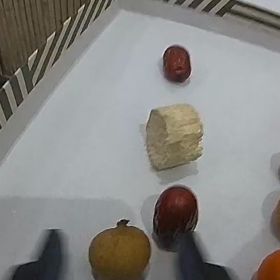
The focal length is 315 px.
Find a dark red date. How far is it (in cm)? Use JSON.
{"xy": [175, 216], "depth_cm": 12.4}
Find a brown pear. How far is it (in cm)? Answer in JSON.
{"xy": [119, 262], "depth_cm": 11.4}
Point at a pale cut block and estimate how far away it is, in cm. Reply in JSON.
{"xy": [174, 137], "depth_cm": 14.4}
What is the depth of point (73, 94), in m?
0.20
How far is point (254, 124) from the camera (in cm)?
18.7
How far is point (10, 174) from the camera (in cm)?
15.9
